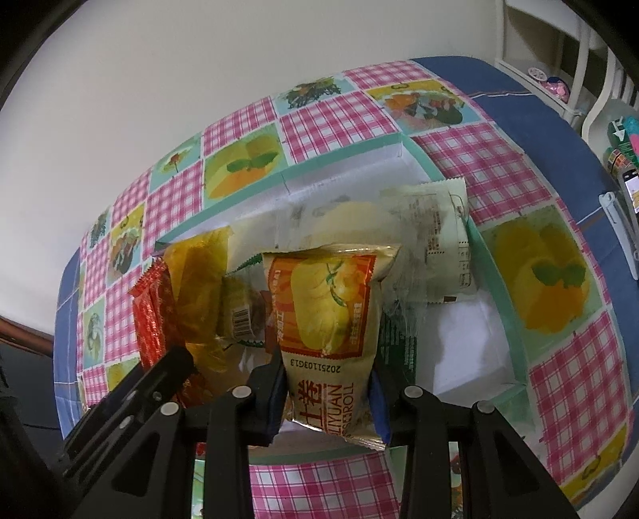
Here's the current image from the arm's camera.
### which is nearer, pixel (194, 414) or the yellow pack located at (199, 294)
pixel (194, 414)

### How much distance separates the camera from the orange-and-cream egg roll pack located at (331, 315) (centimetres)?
9.4 cm

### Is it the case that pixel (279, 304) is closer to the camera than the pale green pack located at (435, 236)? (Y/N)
Y

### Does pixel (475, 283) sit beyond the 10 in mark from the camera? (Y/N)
N

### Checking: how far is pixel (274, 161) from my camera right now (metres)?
0.251 m

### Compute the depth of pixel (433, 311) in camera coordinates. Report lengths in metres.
0.160 m

